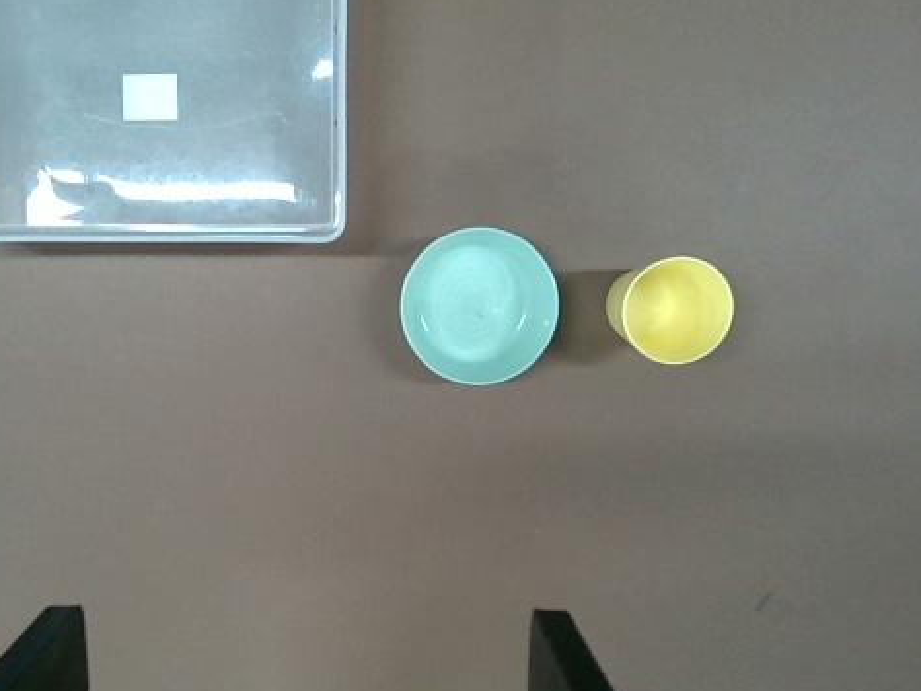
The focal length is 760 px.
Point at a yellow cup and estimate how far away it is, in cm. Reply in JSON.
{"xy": [670, 308], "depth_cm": 57.8}
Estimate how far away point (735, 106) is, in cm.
58.6
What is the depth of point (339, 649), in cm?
66.5
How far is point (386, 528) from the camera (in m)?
0.647
